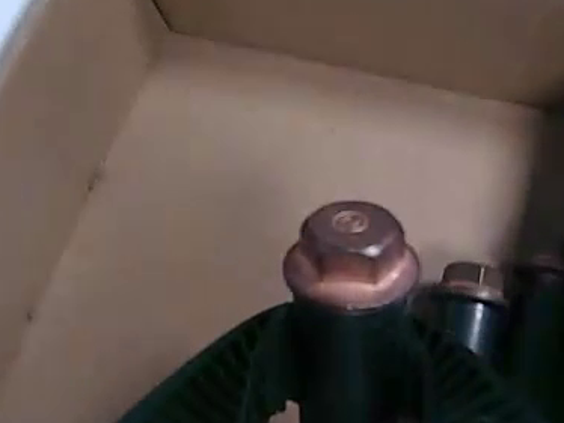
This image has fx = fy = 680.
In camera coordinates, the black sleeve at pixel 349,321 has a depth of 11.2 cm.
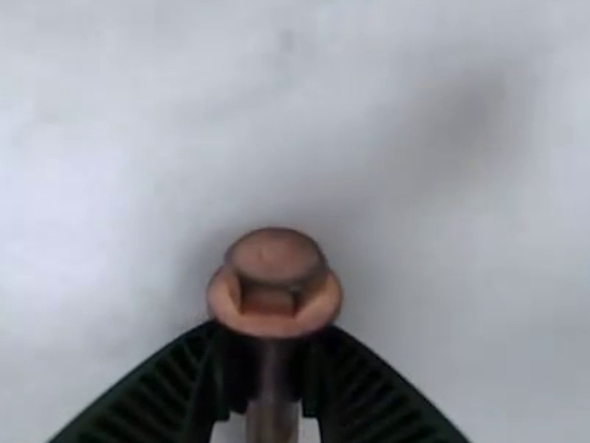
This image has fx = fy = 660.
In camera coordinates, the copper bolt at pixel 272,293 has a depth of 11.7 cm.
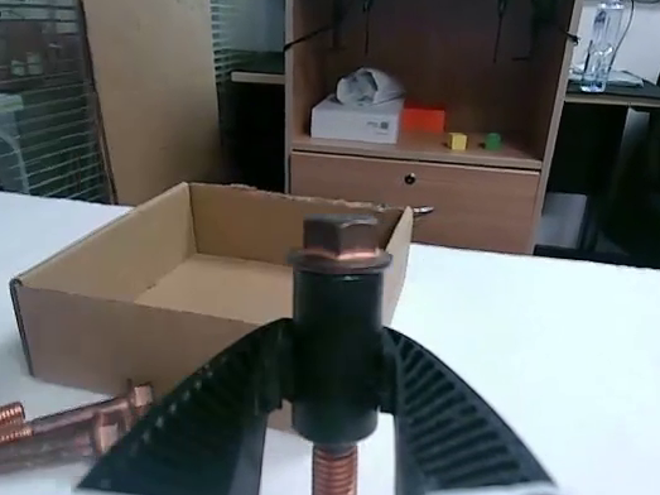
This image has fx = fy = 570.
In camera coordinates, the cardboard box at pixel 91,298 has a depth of 24.3 cm.
